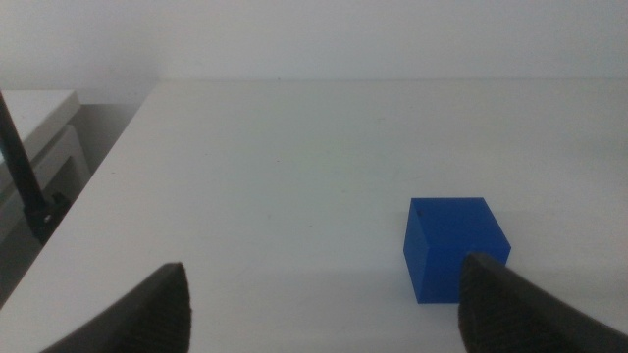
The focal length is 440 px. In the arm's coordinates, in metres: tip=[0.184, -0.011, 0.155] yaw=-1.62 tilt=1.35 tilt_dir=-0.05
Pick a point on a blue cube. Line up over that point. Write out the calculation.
Blue cube: pixel (454, 229)
Going straight down, the gripper lands: below the image
Offset right in the image ≈ 0.086 m
Offset up in the image ≈ 0.131 m
Image right, in the arm's axes = (cos(yaw), sin(yaw)) = (cos(-1.62), sin(-1.62)) = (-0.049, -0.999)
Image up, in the arm's axes = (-sin(yaw), cos(yaw)) = (0.999, -0.049)
Move = offset right × image right + offset up × image up = 0.086 × (-0.049, -0.999) + 0.131 × (0.999, -0.049) = (0.127, -0.092) m
Target = tip + move = (0.184, -0.011) + (0.127, -0.092) = (0.311, -0.103) m
Length of the move = √(0.127² + (-0.092)²) = 0.157 m
Lined up already (within 0.02 m)? 0.157 ≥ 0.02, so no
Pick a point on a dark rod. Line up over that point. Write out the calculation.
Dark rod: pixel (23, 171)
Going straight down, the gripper lands: below the image
Offset right in the image ≈ -0.279 m
Offset up in the image ≈ 0.279 m
Image right, in the arm's axes = (cos(yaw), sin(yaw)) = (cos(-1.62), sin(-1.62)) = (-0.049, -0.999)
Image up, in the arm's axes = (-sin(yaw), cos(yaw)) = (0.999, -0.049)
Move = offset right × image right + offset up × image up = -0.279 × (-0.049, -0.999) + 0.279 × (0.999, -0.049) = (0.292, 0.265) m
Target = tip + move = (0.184, -0.011) + (0.292, 0.265) = (0.476, 0.254) m
Length of the move = √(0.292² + 0.265²) = 0.394 m
Lined up already (within 0.02 m)? 0.394 ≥ 0.02, so no
